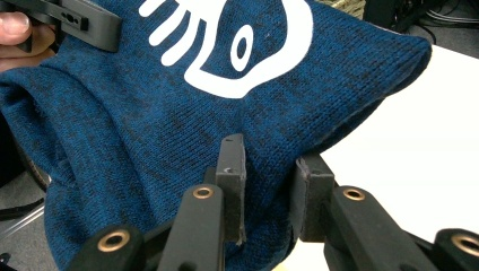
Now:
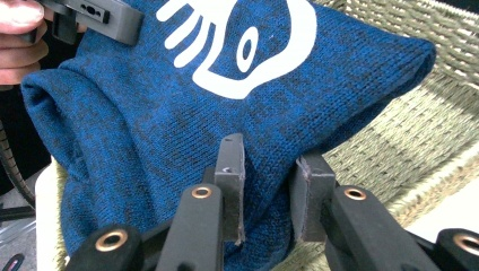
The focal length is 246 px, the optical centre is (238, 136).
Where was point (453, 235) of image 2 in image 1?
on the gripper
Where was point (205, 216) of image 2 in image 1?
on the gripper
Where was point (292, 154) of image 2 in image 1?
moved
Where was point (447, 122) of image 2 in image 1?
hidden
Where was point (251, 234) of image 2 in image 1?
moved
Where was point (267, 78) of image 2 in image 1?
moved
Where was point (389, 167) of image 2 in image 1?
hidden
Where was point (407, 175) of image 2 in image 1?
hidden
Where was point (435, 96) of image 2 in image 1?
hidden
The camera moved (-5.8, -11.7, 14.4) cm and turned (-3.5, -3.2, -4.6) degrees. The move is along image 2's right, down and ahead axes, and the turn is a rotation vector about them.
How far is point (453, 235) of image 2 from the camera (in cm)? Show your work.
Same point in image 1: it moves with the camera, so can't triangulate
Depth ~ 5.6 cm
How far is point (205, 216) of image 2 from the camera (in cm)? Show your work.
Same point in image 1: it moves with the camera, so can't triangulate
Depth ~ 5.8 cm
